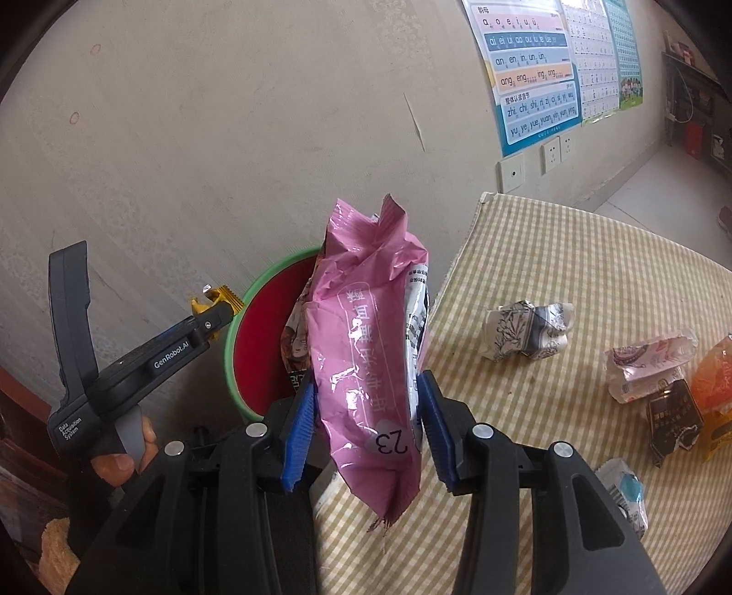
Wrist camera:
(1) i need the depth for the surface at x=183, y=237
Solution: About 36.3 cm.
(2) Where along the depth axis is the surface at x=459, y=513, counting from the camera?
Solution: About 16.4 cm.
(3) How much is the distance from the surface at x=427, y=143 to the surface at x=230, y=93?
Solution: About 33.4 cm.
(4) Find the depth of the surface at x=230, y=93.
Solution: About 26.1 cm.
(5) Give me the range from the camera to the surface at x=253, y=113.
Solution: About 29.5 cm.
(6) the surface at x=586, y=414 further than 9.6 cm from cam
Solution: Yes.
